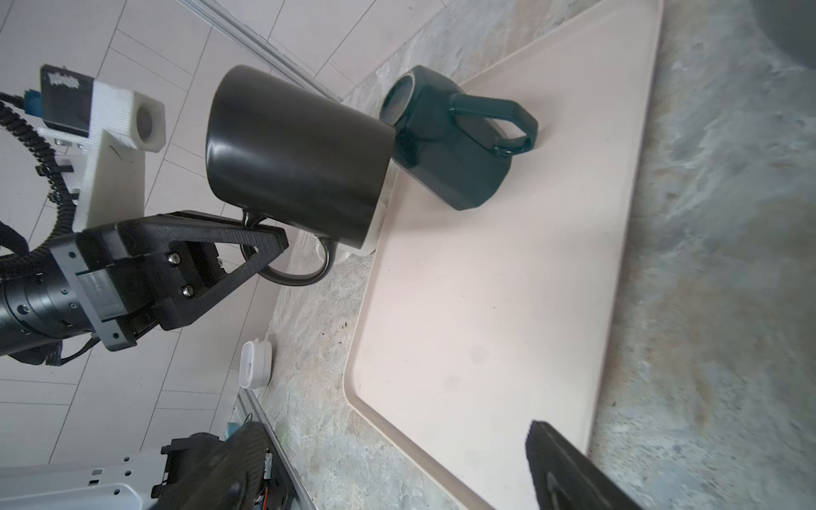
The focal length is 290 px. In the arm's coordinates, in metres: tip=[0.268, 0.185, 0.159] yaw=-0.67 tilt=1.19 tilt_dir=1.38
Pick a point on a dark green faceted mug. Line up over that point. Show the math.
Dark green faceted mug: pixel (451, 154)
Where the gripper would land: (574, 439)
Error right in the image ≈ -0.017 m
Error up in the image ≈ 0.201 m
Image right, in the arm's axes = (cos(yaw), sin(yaw)) = (cos(-0.67), sin(-0.67)) = (0.784, -0.621)
Image up, in the arm's axes = (-sin(yaw), cos(yaw)) = (0.621, 0.784)
Move = error right · image right + error up · image up = -0.017 · (0.784, -0.621) + 0.201 · (0.621, 0.784) = (0.111, 0.168) m
New position = tip + move = (0.268, 0.185) + (0.111, 0.168) = (0.379, 0.353) m
Length of the move = √(0.111² + 0.168²) = 0.201 m
Already lined up (within 0.02 m)? 0.201 ≥ 0.02, so no
